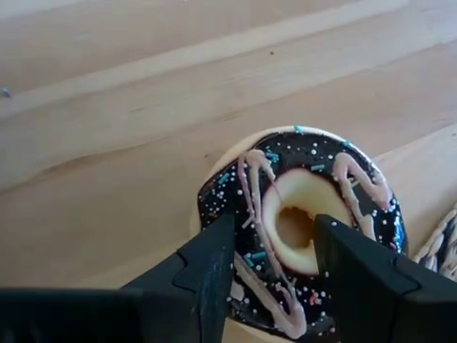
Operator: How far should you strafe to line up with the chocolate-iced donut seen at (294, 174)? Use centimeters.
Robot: right 1.1 centimeters
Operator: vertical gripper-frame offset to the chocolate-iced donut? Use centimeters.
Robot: up 1.6 centimeters
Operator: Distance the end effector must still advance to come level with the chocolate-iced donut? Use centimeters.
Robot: approx. 1.2 centimeters
